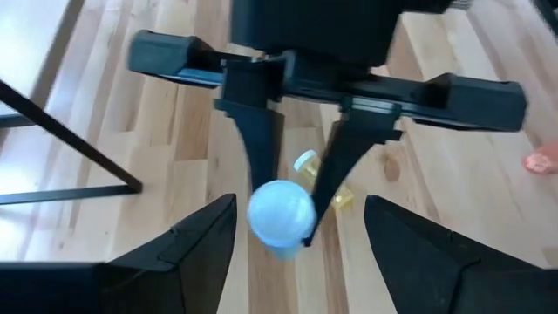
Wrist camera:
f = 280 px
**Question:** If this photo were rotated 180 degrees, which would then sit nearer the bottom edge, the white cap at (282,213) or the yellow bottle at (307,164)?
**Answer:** the yellow bottle

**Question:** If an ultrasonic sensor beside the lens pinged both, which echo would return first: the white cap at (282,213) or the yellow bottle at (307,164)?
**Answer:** the white cap

